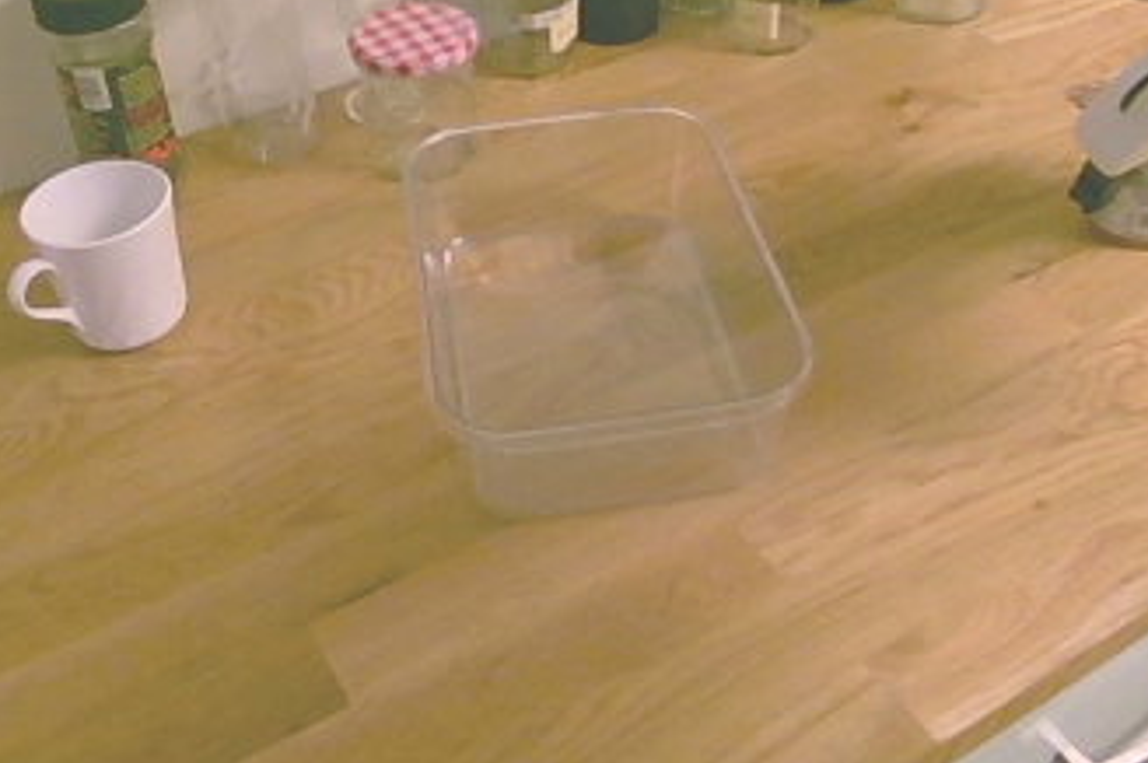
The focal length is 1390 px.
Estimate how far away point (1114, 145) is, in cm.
70.6
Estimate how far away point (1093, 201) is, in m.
0.815
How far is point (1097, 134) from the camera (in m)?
0.713
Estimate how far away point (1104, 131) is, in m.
0.708
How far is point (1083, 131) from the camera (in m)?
0.722
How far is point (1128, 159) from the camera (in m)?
0.707
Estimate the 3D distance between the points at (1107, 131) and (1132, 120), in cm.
1.7
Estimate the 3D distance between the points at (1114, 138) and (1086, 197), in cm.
12.4
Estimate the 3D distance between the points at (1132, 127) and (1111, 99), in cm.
1.8
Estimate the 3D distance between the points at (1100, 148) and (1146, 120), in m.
0.035
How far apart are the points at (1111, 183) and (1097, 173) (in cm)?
1.2
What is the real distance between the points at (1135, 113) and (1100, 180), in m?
0.116
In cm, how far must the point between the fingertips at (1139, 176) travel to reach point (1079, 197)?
4.9
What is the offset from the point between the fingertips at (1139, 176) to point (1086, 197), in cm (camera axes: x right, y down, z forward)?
-4.2, 1.4, -2.6
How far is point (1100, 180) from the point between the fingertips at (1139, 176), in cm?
6.7
